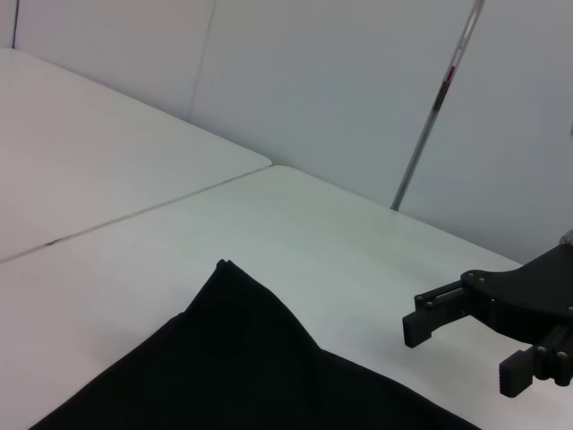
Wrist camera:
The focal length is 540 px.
Which one is closer to the lens, the spot at (310, 193) or the spot at (217, 124), in this image? the spot at (310, 193)
Which one is closer to the lens, the spot at (89, 412) or the spot at (201, 74), in this image? the spot at (89, 412)
Which one is closer to the lens, the spot at (370, 193) or the spot at (331, 400), in this image? the spot at (331, 400)
how far away is the spot at (166, 110) from the camera in this shot around 96.2 cm
How much distance lies between the spot at (217, 124) and the spot at (331, 400), point to point? around 63.8 cm
how far is the spot at (370, 193) from the spot at (310, 193) in real life around 10.9 cm
